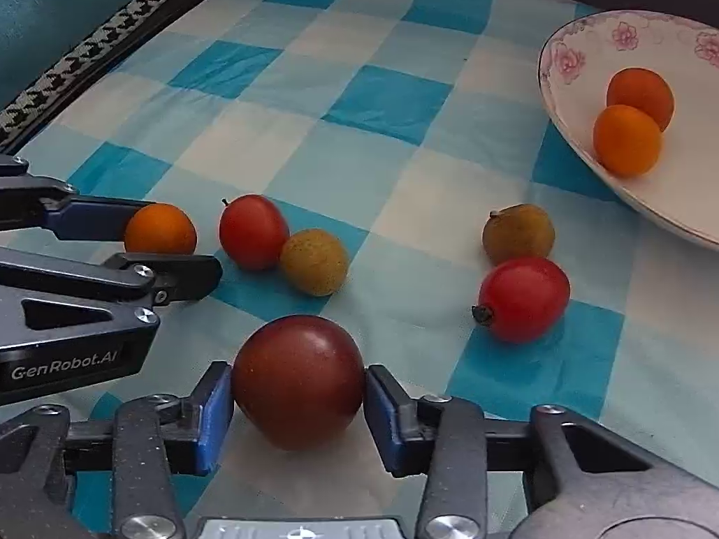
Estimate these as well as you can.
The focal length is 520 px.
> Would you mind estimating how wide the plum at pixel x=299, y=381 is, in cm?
3.5 centimeters.
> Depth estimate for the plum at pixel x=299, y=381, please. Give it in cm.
12.5 centimeters.
